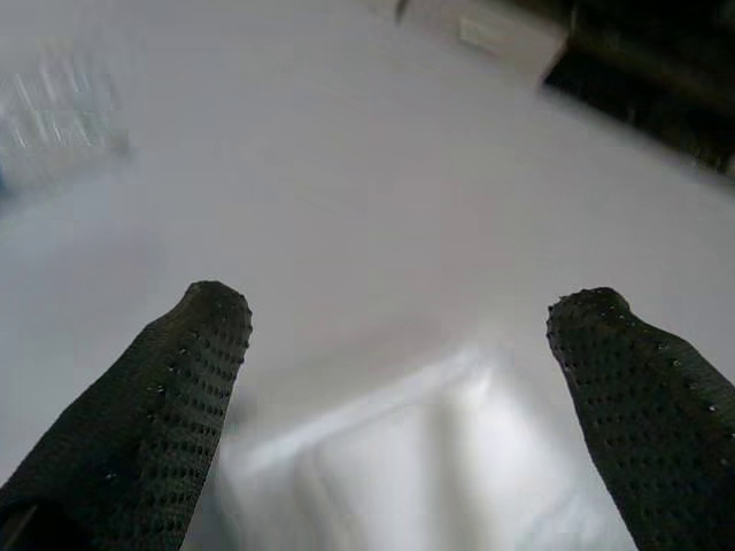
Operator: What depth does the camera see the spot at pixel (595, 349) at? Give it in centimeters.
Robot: I'd say 8.3cm.
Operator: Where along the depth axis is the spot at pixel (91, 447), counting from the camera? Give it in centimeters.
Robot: 5.5cm or so.
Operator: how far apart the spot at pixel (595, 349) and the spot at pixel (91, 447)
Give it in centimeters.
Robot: I'd say 8.0cm.
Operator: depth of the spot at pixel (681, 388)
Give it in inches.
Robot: Maybe 2.5in.
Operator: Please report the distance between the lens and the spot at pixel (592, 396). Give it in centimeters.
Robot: Estimated at 8.3cm.
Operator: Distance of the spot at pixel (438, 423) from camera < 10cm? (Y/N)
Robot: N.
